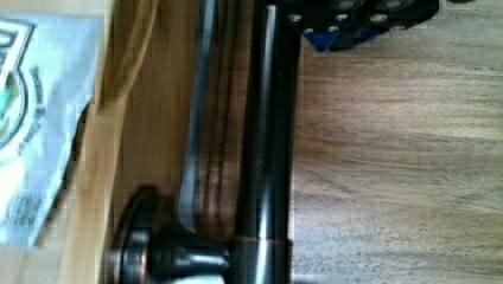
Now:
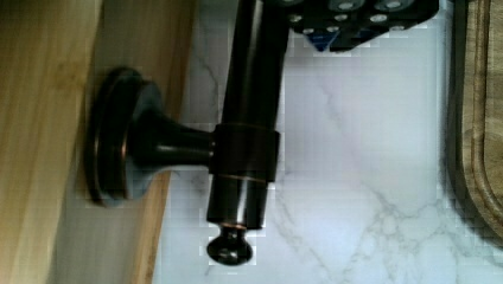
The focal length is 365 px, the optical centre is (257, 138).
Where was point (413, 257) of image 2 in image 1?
out of view
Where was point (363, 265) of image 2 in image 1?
out of view
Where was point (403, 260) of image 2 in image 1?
out of view
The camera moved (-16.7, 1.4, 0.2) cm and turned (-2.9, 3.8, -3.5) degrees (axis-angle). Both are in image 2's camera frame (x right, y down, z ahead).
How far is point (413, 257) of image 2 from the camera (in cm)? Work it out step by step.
In image 1: out of view, so can't triangulate
Depth ≈ 21.5 cm
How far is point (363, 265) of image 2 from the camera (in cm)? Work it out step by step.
In image 1: out of view, so can't triangulate
Depth ≈ 21.3 cm
